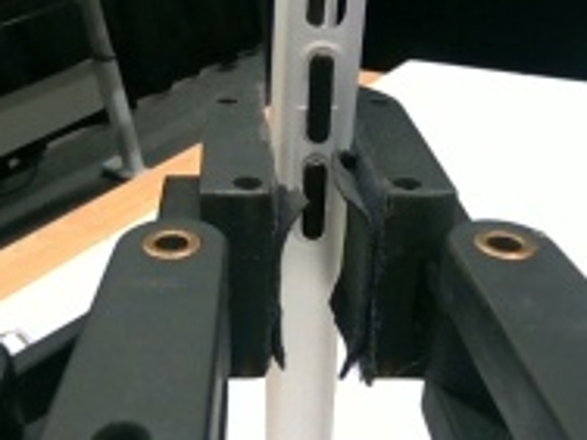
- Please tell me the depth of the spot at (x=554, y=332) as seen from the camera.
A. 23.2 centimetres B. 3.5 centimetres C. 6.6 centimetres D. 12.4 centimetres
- C
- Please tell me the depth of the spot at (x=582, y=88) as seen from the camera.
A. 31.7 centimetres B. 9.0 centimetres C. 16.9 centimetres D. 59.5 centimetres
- D
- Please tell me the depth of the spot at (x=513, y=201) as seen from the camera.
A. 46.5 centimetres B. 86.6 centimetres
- A
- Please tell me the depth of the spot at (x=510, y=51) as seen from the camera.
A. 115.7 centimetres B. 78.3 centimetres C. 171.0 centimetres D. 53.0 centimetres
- A
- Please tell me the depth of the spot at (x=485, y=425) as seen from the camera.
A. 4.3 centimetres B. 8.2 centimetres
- B
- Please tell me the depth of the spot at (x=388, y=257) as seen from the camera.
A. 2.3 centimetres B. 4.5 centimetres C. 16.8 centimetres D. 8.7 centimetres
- D
